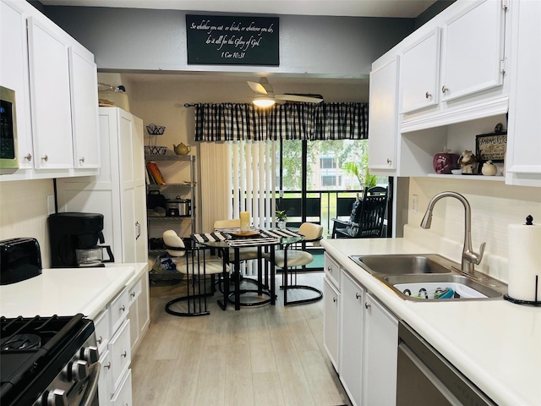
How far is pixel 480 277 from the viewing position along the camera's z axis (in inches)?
74.1

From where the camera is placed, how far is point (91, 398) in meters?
1.44

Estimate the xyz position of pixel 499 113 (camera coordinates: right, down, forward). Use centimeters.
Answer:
(88, -34, 150)

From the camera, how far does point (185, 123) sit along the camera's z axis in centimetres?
509

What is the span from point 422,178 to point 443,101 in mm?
990

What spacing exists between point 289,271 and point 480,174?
3554mm

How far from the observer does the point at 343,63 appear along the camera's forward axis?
9.64ft

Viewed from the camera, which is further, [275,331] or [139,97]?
[139,97]

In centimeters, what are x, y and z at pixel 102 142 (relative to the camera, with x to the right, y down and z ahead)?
(-121, -44, 282)

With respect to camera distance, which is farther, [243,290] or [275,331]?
[243,290]

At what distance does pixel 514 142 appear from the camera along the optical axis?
140cm

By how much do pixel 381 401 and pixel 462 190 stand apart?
1263mm

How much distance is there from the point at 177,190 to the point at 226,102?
1.29 meters

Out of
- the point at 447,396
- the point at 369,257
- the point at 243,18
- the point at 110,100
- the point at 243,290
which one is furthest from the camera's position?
the point at 243,290

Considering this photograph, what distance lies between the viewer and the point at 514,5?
55.0 inches

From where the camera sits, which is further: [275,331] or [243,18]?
[275,331]

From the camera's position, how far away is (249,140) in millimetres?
5059

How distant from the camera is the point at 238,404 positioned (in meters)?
2.42

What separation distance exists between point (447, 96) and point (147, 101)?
4.08m

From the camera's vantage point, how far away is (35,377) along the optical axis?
1.08 meters

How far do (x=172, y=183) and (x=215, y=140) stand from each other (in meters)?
0.78

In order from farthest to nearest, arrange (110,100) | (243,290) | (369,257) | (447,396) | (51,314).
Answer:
(243,290), (110,100), (369,257), (51,314), (447,396)

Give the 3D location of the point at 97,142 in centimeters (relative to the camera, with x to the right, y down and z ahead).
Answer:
(-121, -42, 271)
